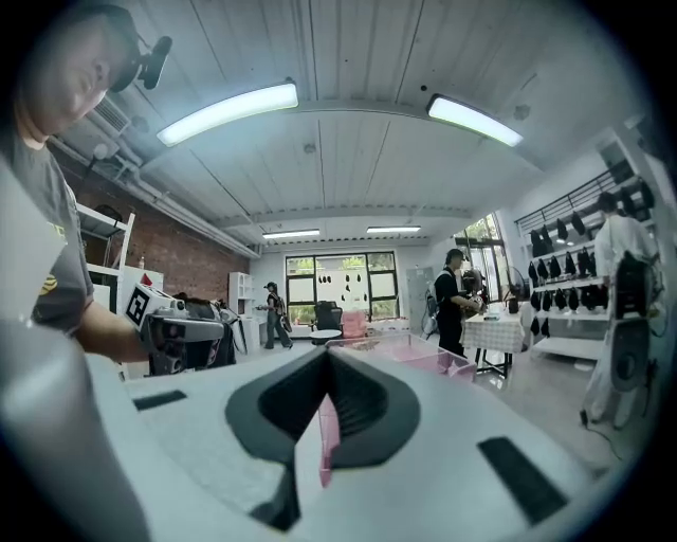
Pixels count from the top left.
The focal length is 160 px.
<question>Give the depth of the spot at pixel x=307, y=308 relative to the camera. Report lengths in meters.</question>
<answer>4.54 m</answer>
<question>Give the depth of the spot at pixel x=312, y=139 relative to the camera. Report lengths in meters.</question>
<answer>1.48 m</answer>
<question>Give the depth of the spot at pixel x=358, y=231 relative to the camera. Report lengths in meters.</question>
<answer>4.17 m</answer>
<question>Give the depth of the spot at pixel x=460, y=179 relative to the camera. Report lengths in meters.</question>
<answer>2.01 m</answer>
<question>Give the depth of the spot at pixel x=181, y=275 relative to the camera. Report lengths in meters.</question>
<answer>2.17 m</answer>
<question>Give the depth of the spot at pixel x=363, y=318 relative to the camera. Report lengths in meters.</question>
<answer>3.64 m</answer>
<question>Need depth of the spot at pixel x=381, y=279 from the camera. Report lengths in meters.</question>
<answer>4.68 m</answer>
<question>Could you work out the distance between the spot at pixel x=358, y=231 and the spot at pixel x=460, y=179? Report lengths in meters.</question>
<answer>2.63 m</answer>
